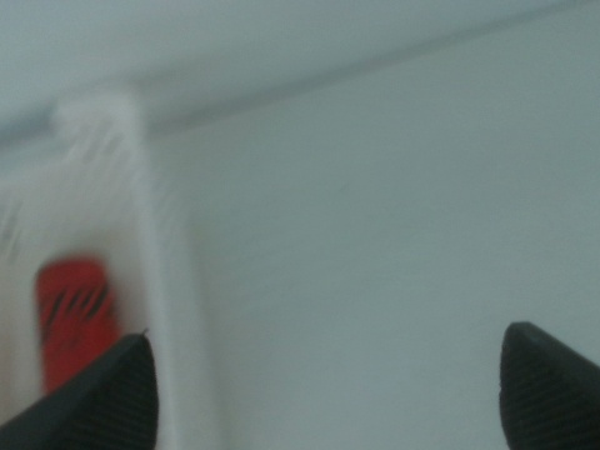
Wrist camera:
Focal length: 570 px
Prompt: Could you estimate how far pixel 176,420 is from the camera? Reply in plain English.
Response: By my estimate, pixel 176,420 is 0.284 m from the camera.

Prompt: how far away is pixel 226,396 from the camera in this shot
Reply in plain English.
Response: By my estimate, pixel 226,396 is 0.432 m from the camera.

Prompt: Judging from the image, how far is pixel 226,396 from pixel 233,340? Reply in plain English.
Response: Going straight from pixel 226,396 to pixel 233,340 covers 0.044 m.

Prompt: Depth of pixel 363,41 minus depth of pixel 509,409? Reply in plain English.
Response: Along the viewing axis, pixel 363,41 lies beyond pixel 509,409 by 0.400 m.

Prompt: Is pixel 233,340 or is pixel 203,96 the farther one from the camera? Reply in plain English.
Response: Given pixel 233,340 and pixel 203,96, the farther one from the lens is pixel 203,96.

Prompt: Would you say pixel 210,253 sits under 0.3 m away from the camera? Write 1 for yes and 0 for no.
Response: 0

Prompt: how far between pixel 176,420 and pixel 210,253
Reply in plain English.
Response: The estimated distance from pixel 210,253 to pixel 176,420 is 0.222 m.

